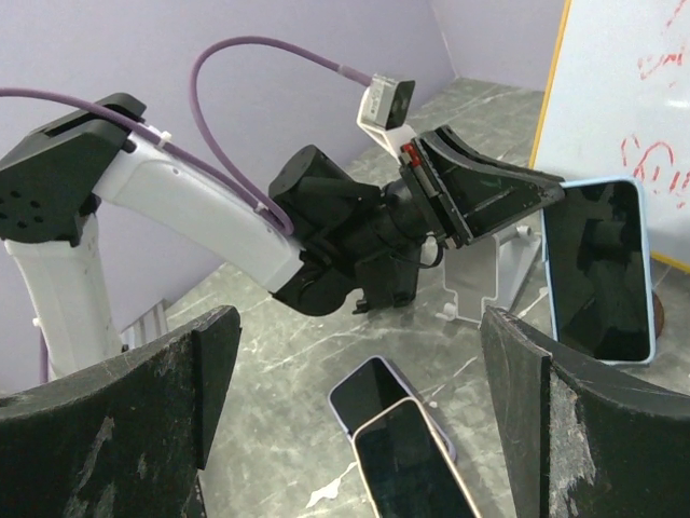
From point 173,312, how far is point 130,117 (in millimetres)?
499

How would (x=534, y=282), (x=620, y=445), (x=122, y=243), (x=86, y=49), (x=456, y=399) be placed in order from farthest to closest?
(x=122, y=243) → (x=86, y=49) → (x=534, y=282) → (x=456, y=399) → (x=620, y=445)

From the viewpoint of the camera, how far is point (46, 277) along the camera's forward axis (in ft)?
1.392

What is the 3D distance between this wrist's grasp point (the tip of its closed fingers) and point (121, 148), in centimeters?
28.6

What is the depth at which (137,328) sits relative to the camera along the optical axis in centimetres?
84.7

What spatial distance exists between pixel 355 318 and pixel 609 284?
30.7cm

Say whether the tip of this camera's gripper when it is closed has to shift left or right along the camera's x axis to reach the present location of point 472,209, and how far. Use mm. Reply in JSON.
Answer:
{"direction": "right", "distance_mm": 100}

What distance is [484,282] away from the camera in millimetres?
457

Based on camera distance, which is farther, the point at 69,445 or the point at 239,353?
the point at 239,353

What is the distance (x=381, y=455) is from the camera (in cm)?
41.2

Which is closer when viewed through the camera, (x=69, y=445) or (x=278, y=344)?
(x=69, y=445)

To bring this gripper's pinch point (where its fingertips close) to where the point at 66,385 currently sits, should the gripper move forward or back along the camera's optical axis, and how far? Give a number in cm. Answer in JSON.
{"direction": "back", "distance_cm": 6.2}

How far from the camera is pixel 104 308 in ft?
1.569

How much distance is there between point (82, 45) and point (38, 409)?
0.743 m

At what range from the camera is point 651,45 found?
382 mm

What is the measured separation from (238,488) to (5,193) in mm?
349

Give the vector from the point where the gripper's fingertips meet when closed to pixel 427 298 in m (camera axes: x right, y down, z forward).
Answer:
(0.092, 0.028, 0.394)

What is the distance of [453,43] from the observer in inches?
33.87

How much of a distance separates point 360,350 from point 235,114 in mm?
462

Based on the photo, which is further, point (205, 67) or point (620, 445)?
point (205, 67)

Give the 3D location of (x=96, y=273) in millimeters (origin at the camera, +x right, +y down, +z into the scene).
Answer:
(-232, 14, 455)

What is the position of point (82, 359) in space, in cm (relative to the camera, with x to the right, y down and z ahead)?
(-26.1, 10.1, 48.4)

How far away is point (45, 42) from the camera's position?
64.7cm

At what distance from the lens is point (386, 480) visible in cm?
39.5

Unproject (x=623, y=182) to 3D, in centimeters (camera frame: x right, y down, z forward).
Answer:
(20.5, -5.6, 32.8)

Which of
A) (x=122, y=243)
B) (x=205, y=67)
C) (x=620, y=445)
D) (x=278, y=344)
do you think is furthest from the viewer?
(x=122, y=243)

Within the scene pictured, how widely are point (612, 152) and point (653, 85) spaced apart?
66mm
